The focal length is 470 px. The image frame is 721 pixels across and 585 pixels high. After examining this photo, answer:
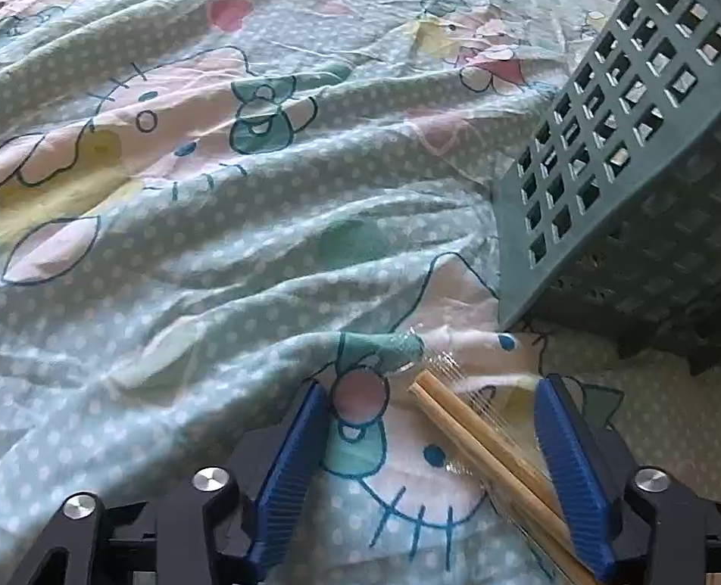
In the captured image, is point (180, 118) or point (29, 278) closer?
point (29, 278)

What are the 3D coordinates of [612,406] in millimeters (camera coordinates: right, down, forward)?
(88, 41, 144)

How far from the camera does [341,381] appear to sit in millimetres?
123

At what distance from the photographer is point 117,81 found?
153mm

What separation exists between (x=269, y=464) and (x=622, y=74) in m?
0.138

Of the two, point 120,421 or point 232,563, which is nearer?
point 232,563

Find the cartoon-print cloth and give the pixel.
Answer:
[121, 192]

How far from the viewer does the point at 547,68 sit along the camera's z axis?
25.1 cm

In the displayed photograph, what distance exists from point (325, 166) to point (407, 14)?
149 millimetres

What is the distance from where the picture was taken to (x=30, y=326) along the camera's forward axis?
10.6 cm

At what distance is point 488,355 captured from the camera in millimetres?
139

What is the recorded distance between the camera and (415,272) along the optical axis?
147 mm

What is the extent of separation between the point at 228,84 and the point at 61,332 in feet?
0.357

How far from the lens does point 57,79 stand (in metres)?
0.142

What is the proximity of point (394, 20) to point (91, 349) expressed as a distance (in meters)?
0.224

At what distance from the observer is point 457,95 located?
0.204m

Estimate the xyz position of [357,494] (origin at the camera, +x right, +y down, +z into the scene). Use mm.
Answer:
(-2, 51, 111)

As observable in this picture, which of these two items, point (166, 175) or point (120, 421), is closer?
point (120, 421)
